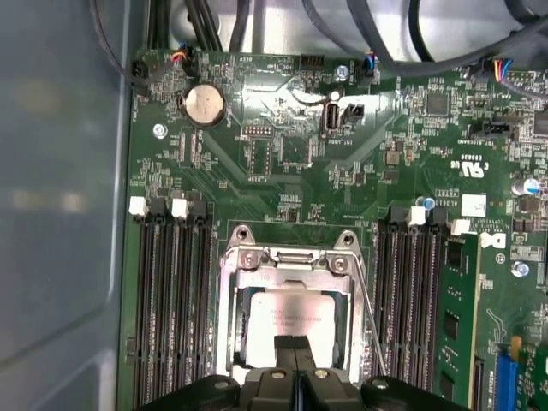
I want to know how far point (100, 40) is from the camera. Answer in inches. roughly 5.7 inches
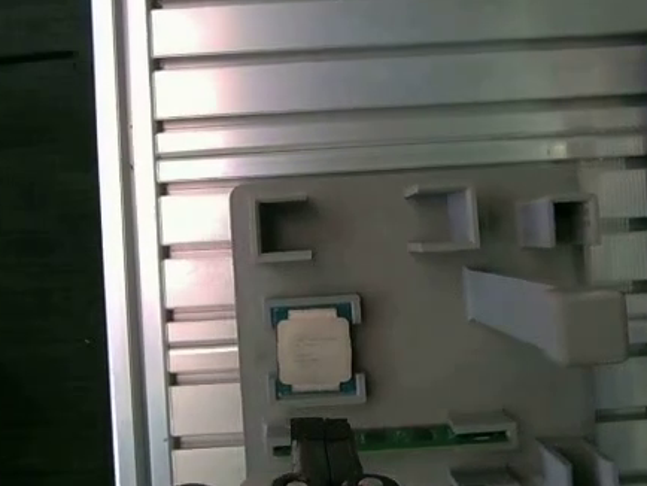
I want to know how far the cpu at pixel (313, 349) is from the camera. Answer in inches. roughly 13.9 inches
